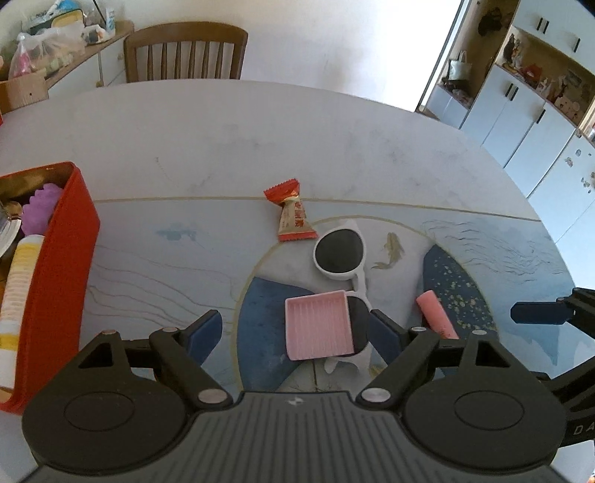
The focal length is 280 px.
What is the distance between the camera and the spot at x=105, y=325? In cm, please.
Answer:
Around 15.8 cm
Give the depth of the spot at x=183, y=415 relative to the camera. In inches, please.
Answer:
Around 1.9 in
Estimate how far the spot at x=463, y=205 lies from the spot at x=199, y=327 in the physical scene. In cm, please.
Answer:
Around 36.0 cm
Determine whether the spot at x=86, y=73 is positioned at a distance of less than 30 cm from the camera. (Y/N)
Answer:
N
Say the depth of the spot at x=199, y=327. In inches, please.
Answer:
Around 4.5 in
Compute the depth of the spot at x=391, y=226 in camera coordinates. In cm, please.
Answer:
Around 27.0 cm
